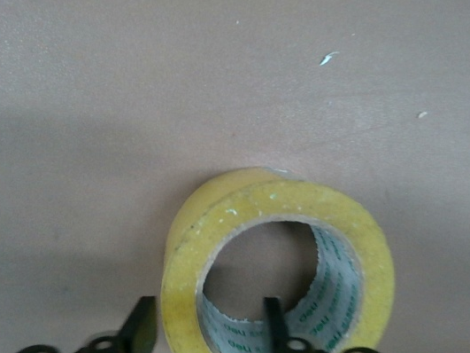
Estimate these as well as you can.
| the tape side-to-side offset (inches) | right 2.6 |
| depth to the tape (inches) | 6.8 |
